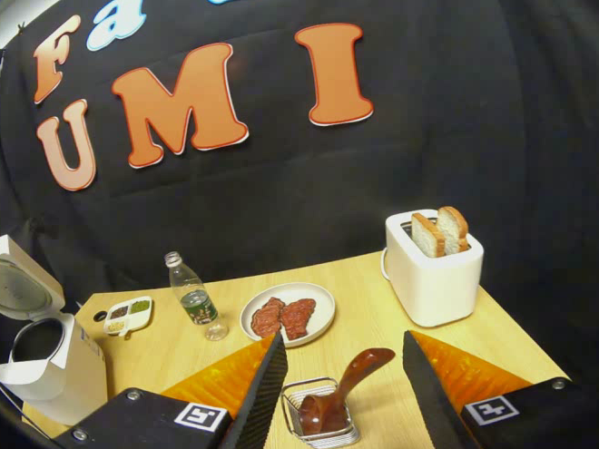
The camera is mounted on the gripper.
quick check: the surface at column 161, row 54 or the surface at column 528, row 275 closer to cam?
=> The surface at column 161, row 54.
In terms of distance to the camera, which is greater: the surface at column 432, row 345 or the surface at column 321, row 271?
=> The surface at column 321, row 271.
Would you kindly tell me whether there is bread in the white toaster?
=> Yes, there is.
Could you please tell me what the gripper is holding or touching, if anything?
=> The gripper's jaws are open and do not appear to be holding anything.
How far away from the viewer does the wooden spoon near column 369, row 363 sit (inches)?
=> 8.8in.
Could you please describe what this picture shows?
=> An open gripper with orange fingers faces a light wooden table holding a toaster with bread, a plate of what looks like meat, a clear bottle, a sectioned dish, a wire basket with a brown ladle-like utensil and a white appliance with its lid open, all in front of a black cloth with large letters on it.
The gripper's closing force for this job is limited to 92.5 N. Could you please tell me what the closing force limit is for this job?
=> The closing force limit is 92.5 N.
